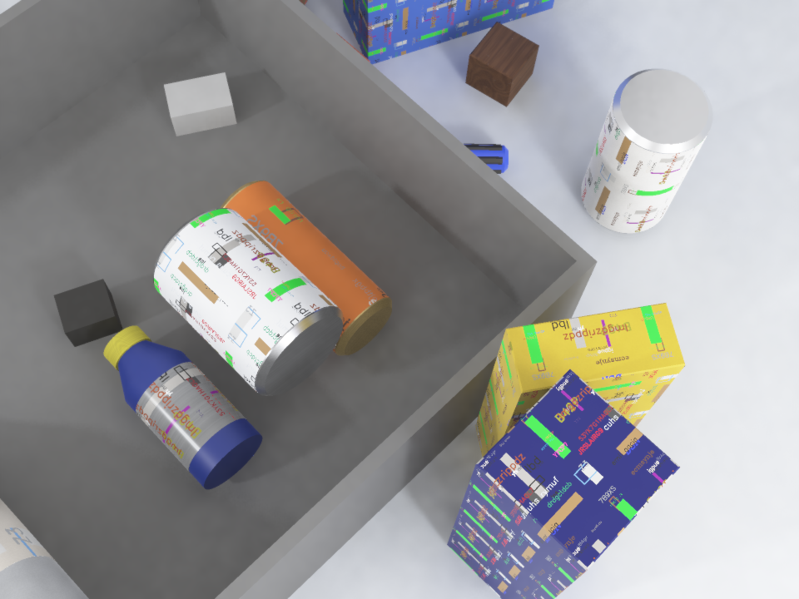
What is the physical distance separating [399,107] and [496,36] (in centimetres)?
16.1

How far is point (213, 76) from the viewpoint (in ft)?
2.629

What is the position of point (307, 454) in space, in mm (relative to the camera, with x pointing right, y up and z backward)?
(-62, -105, -712)

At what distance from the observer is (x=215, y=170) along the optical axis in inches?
31.41

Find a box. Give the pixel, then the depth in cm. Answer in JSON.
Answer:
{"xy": [556, 492], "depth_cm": 49.7}

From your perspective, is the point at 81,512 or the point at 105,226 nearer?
the point at 81,512

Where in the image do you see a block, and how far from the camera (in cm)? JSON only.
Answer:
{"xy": [88, 313], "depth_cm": 72.1}

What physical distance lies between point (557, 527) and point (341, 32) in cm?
50.3

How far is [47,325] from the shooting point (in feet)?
2.443

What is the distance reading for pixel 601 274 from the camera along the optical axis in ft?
2.542

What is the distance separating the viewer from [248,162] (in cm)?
80.1

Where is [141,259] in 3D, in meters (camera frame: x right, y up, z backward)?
(-0.188, 0.029, -0.767)

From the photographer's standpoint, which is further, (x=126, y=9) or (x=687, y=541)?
(x=126, y=9)

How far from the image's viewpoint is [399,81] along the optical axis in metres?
0.838

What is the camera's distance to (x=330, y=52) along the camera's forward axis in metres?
0.714

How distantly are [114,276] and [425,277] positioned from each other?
0.738ft

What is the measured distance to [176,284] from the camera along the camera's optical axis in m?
0.666

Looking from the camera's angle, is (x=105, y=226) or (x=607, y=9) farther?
(x=607, y=9)

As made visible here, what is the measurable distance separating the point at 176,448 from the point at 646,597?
12.51 inches
